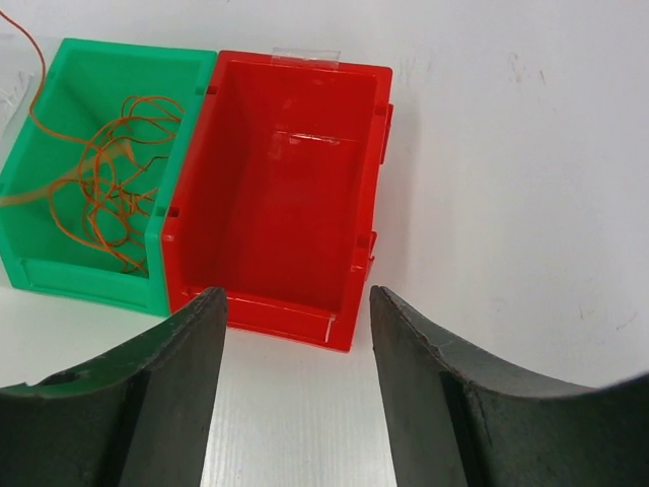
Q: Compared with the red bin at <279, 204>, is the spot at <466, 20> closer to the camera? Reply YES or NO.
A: NO.
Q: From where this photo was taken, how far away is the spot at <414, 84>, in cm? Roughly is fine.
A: 38
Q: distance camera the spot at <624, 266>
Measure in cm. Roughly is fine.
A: 32
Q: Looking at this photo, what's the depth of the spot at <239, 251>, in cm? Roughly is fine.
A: 33
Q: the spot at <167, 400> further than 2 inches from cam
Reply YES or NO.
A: YES.
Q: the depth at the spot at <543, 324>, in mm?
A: 305
